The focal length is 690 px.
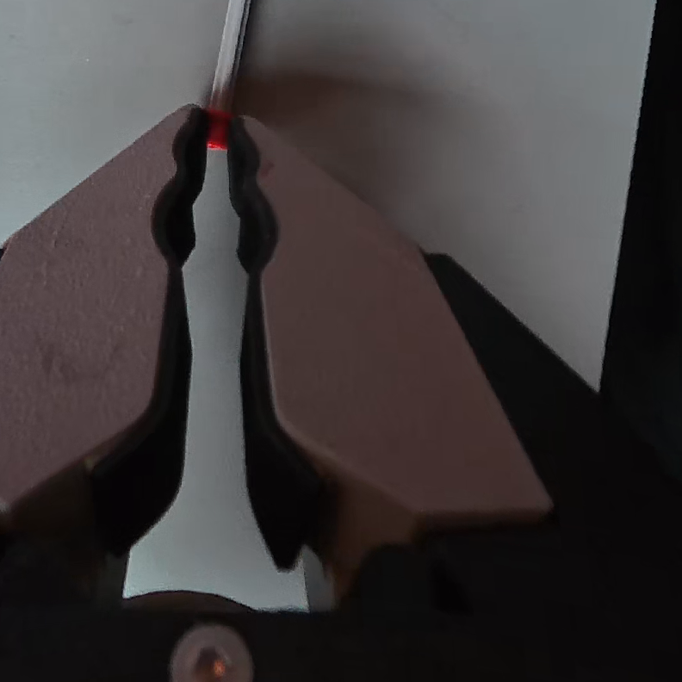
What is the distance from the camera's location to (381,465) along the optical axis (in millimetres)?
74

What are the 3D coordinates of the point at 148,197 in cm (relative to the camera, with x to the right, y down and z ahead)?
(-2.9, -2.2, 10.0)

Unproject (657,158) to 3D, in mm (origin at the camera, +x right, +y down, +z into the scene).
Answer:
(99, -62, 235)

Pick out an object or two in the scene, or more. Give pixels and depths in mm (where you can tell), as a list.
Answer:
- thin grey axle (234, 27): 137 mm
- small red bush (218, 133)

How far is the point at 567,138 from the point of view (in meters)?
0.166

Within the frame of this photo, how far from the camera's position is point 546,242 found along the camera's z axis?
17.1 centimetres

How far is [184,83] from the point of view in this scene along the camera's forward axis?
0.142 meters

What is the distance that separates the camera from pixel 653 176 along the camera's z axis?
238mm

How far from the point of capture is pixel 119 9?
134 millimetres

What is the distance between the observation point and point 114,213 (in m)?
0.097

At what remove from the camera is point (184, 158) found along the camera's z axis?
4.38 inches
